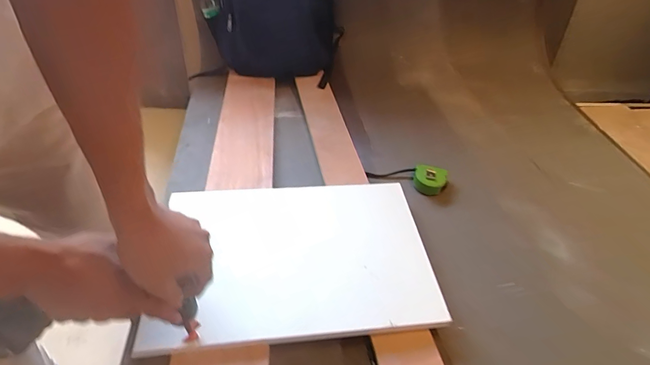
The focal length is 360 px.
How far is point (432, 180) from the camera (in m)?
0.855
